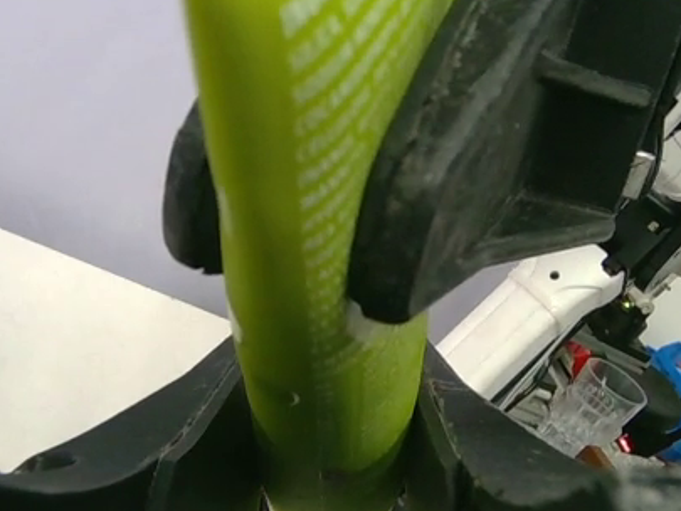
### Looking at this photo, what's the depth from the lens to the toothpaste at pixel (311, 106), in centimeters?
The depth is 4.6 centimeters.

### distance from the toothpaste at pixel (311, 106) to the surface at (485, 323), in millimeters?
It's about 440 millimeters.

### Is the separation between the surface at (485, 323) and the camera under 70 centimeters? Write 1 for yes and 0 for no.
1

